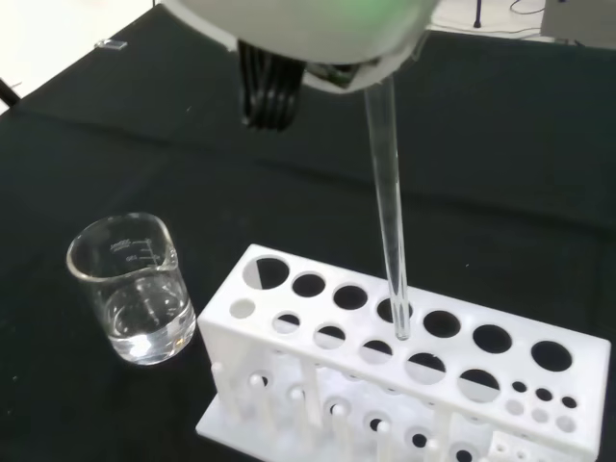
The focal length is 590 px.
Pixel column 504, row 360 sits 32.3 cm from the camera.
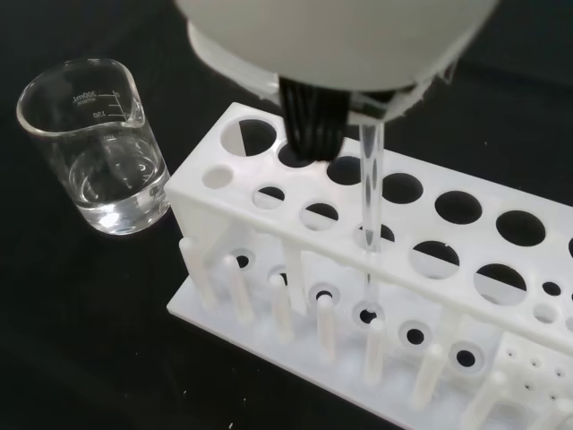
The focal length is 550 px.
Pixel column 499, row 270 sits 33.8 cm from the camera.
